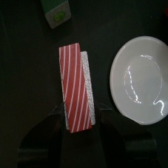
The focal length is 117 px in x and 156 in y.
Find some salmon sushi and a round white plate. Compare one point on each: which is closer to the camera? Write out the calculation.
Salmon sushi: pixel (75, 88), depth: about 13.0 cm
Round white plate: pixel (143, 78), depth: about 17.2 cm
Compare the depths: 13.0 < 17.2
Answer: salmon sushi
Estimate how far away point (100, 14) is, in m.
0.186
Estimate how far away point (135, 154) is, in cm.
7.1
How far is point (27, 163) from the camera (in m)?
0.070
